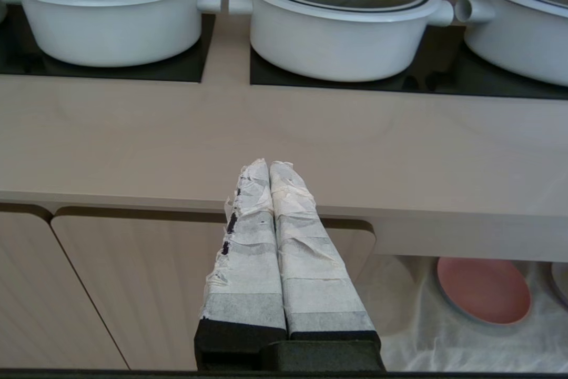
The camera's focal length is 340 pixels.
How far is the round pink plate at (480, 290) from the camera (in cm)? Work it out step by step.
Real span ≈ 19.0 cm
Edge pixels: (442, 289), (530, 293)
Apparent span = sqrt((530 - 442)^2 + (293 - 289)^2) = 88 px
Distance = focal length * real span / apparent span = 340 * 19.0 / 88 = 73.4 cm
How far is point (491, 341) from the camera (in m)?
0.725
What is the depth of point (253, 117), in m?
0.507
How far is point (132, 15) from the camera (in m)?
0.531
